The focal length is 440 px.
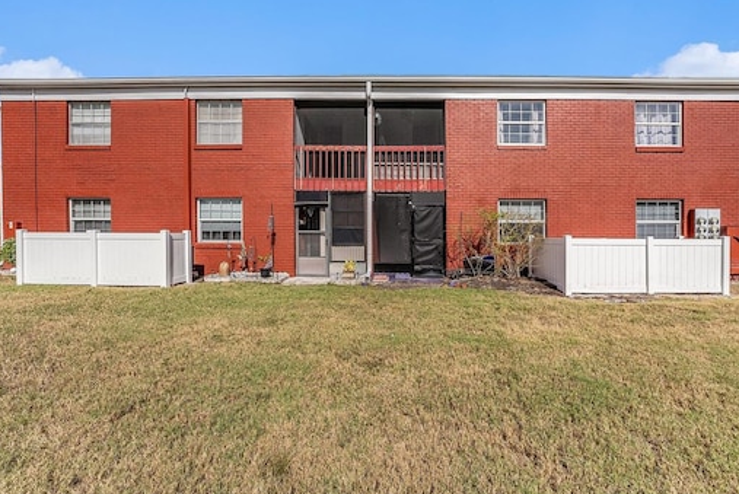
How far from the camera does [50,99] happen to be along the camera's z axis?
13.6 m

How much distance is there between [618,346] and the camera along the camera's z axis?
18.7ft

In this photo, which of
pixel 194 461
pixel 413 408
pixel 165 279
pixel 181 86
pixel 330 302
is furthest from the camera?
pixel 181 86

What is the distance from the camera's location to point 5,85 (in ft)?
44.1

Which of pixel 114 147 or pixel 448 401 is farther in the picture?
pixel 114 147

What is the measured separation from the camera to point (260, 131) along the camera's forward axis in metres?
13.1

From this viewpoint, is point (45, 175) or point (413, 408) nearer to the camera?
point (413, 408)

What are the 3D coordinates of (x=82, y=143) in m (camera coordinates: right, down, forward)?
(-8.60, -3.12, 13.72)

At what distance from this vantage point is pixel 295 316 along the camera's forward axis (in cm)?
741

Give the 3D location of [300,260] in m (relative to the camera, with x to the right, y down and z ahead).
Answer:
(-2.01, 0.38, 13.23)

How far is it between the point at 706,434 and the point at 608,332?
2.85 metres

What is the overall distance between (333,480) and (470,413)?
57.3 inches

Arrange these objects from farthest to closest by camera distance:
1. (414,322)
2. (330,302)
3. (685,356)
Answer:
(330,302) > (414,322) > (685,356)

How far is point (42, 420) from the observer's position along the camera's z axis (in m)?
4.06

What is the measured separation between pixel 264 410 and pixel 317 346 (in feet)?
5.76

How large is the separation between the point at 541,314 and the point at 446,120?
730cm

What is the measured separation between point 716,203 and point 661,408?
455 inches

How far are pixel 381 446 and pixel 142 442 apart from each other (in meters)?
1.92

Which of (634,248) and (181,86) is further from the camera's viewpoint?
(181,86)

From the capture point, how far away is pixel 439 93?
12.8 meters

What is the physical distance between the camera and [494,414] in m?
3.93

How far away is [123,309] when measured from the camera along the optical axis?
8091 mm

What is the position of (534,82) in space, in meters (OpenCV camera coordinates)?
(4.76, -4.75, 12.40)
